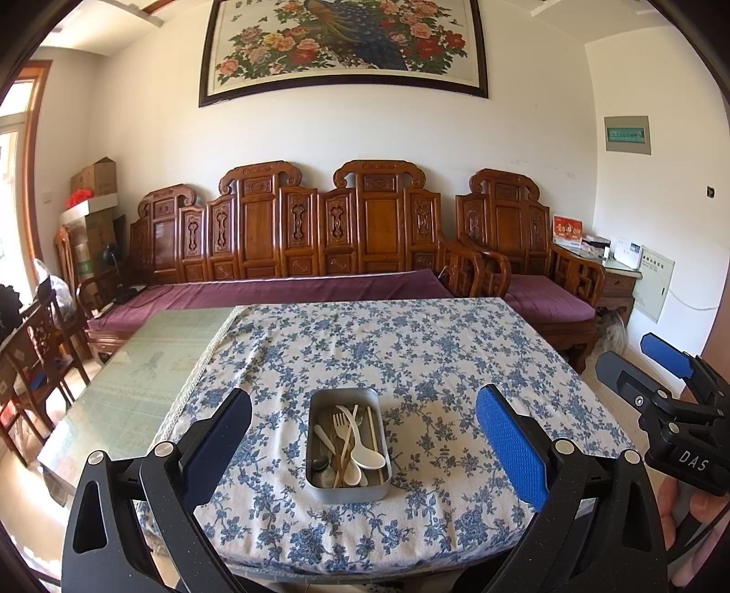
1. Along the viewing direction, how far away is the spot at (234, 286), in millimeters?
Roughly 1429 millimeters.
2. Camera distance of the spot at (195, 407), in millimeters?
Roughly 498 millimeters.
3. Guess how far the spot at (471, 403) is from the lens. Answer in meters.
Roughly 0.526 meters.
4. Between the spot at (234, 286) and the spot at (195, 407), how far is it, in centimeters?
Roughly 105.1 centimeters.
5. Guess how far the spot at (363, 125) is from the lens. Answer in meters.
Roughly 1.357 meters.
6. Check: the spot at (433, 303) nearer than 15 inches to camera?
No.
